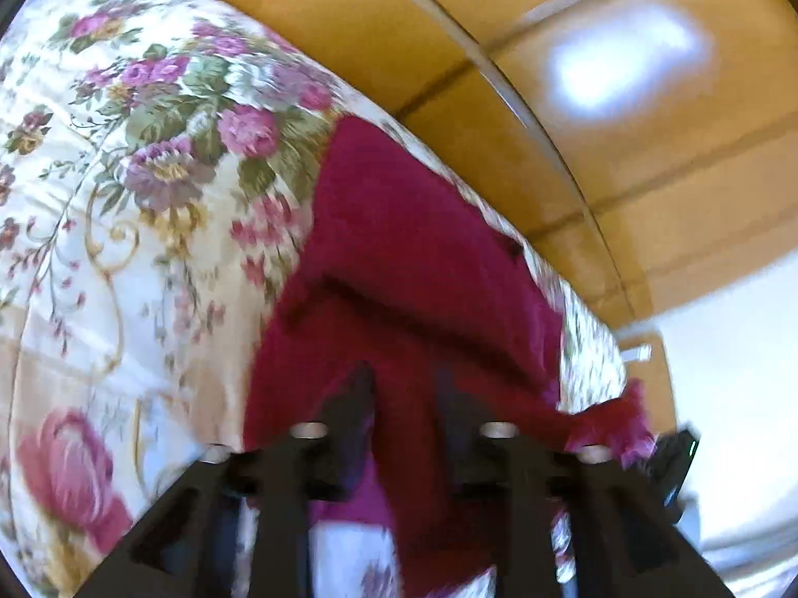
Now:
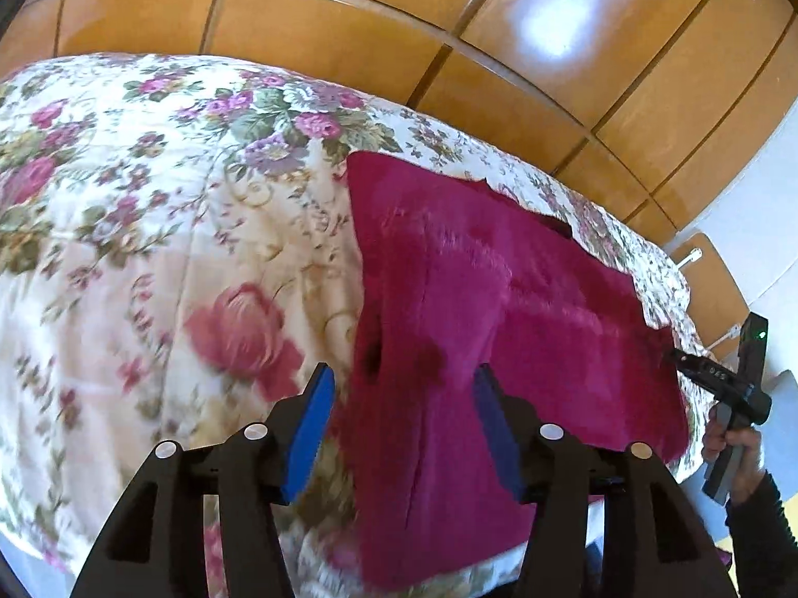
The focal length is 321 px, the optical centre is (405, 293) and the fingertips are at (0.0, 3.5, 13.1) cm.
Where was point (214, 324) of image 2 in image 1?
[43, 461]
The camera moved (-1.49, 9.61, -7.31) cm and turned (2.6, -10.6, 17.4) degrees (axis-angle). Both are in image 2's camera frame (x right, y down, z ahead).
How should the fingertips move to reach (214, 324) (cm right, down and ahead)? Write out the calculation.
Same point in image 1: (43, 461)
Lens distortion: too large to triangulate
Depth ≈ 14.1 cm
Right of the camera ≈ -9.6 cm
Down from the camera ≈ 1.6 cm
Offset = (right, down, depth) - fingertips = (-9.6, 1.6, 14.1) - (0.0, 3.5, 13.1) = (-9.6, -1.9, 1.0) cm
Would closing now pinch that exact spot? no
